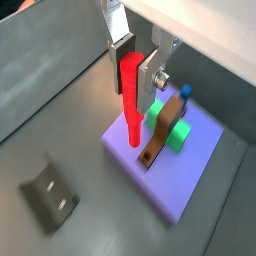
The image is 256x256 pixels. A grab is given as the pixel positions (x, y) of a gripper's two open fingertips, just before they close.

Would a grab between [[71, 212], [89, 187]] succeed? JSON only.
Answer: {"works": false, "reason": "off_balance"}

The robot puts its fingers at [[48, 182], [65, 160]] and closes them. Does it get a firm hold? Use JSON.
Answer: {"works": true}

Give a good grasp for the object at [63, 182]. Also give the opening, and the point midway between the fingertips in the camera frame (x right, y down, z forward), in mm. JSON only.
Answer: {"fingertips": [[58, 187], [69, 174]], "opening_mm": 35, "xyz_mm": [-154, 101, 391]}

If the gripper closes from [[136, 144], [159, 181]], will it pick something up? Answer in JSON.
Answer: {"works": false, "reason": "off_balance"}

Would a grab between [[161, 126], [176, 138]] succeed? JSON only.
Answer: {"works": false, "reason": "too_narrow"}

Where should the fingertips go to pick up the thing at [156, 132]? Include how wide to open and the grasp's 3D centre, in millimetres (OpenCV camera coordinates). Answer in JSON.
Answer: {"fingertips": [[152, 123], [192, 134]], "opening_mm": 89, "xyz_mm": [107, 1, 355]}

